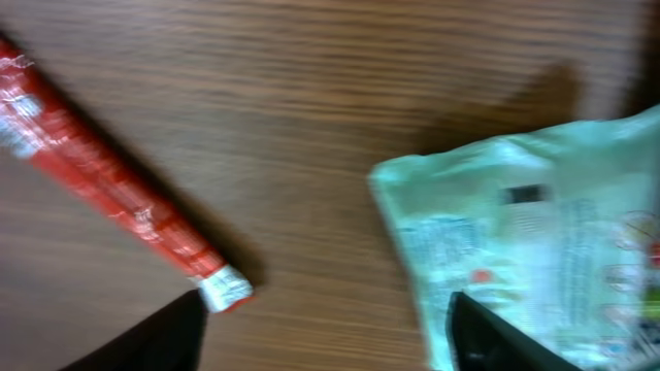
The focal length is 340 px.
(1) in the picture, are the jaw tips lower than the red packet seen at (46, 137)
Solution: yes
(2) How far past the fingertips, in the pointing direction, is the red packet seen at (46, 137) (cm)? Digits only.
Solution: 4.7
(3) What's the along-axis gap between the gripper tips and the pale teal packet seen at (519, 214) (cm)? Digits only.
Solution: 2.7
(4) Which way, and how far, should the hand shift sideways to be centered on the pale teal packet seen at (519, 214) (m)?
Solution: 0.065 to the right
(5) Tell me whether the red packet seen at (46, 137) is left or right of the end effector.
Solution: left
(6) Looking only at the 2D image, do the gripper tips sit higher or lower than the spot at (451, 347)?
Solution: higher
